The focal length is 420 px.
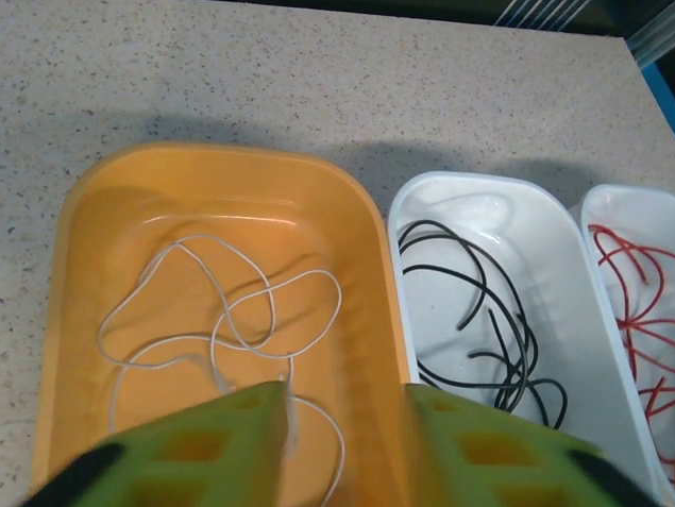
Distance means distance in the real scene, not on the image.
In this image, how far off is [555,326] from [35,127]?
15.17 inches

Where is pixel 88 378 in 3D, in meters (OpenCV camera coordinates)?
(-0.123, 0.062, 0.203)

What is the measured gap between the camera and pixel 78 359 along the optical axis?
19.1 centimetres

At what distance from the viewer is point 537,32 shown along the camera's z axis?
0.493 m

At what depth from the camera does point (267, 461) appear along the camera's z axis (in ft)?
0.260

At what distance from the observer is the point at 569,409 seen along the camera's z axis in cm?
30.2

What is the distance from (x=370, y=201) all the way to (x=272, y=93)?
0.476ft

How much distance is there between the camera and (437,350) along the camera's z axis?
0.300m

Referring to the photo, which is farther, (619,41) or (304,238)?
(619,41)

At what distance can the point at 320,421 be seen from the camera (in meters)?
0.254

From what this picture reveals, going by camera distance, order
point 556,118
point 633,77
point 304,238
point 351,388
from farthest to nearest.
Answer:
1. point 633,77
2. point 556,118
3. point 304,238
4. point 351,388

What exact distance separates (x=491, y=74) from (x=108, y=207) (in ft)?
1.292

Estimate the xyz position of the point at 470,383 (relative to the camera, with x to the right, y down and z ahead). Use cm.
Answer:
(9.5, 9.3, 29.6)

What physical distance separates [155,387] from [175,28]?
0.862 feet

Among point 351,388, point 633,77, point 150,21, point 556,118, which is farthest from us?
point 633,77

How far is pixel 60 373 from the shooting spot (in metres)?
0.169

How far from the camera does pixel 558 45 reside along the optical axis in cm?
50.0

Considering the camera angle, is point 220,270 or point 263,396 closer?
point 263,396

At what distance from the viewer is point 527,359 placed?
32.1 centimetres

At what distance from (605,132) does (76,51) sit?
52.7 centimetres

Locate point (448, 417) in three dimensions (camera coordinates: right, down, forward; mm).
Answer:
(20, 29, 74)

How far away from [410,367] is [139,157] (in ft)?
0.575

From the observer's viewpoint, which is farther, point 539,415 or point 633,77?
point 633,77
